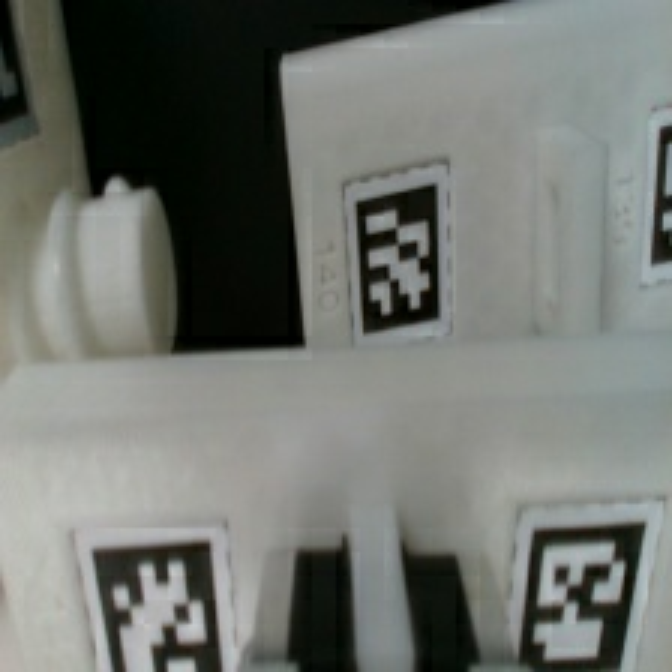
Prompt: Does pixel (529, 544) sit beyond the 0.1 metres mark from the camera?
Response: No.

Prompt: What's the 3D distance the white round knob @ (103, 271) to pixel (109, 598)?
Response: 0.034 metres.

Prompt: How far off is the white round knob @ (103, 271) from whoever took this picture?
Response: 0.090 metres.

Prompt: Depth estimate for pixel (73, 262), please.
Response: 0.089 metres.

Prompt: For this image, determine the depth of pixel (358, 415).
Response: 0.070 metres.

